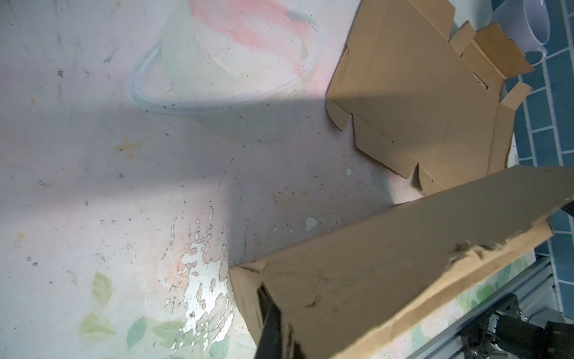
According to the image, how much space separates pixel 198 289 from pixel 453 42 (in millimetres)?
638

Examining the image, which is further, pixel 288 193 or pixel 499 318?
pixel 499 318

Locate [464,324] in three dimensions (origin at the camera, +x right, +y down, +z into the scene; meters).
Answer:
(0.372, 0.238, 0.400)

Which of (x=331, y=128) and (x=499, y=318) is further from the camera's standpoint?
(x=499, y=318)

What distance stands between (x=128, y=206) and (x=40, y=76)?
13.7 cm

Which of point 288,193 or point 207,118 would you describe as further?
point 288,193

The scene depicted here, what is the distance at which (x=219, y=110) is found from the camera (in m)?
0.248

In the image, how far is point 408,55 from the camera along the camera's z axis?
0.377 m

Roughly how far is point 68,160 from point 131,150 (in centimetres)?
5.2

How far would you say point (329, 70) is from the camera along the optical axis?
12.26 inches

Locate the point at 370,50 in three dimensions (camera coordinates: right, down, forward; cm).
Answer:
(15.7, -23.3, 34.3)

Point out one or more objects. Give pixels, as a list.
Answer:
- cardboard [372, 280]

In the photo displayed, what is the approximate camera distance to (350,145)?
1.043ft

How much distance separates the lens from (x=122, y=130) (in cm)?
21.2

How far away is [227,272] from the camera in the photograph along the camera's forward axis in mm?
242

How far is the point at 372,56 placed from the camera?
344 millimetres

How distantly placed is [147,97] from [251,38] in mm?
152

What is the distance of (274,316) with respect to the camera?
0.085 m
